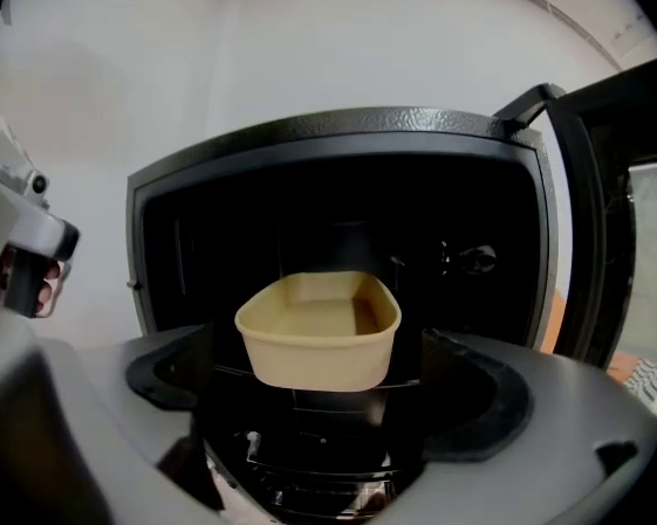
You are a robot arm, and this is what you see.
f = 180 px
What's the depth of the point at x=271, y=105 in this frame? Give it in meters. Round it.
Around 0.41 meters.
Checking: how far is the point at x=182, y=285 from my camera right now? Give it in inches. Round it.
Around 6 inches.
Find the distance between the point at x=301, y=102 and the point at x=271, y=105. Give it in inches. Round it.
Around 4 inches.
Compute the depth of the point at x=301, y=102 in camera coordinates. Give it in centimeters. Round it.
Around 40 centimeters.
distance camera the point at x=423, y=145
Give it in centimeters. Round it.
Around 9 centimeters.
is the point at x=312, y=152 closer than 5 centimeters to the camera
No.
